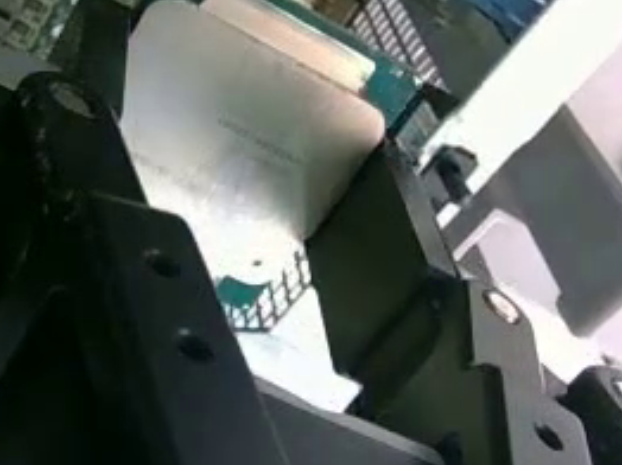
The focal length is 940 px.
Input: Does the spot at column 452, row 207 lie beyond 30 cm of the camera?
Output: No.
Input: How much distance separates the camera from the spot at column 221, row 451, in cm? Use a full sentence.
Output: The depth of the spot at column 221, row 451 is 7.0 cm.
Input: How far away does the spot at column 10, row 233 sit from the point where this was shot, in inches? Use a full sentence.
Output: The distance from the camera to the spot at column 10, row 233 is 4.0 in.
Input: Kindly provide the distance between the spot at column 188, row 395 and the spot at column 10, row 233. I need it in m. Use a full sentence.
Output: The distance separating the spot at column 188, row 395 and the spot at column 10, row 233 is roughly 0.039 m.
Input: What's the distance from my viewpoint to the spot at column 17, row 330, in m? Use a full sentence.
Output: In camera coordinates, the spot at column 17, row 330 has a depth of 0.093 m.
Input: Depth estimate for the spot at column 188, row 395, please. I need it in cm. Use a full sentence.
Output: In this image, the depth of the spot at column 188, row 395 is roughly 7.3 cm.
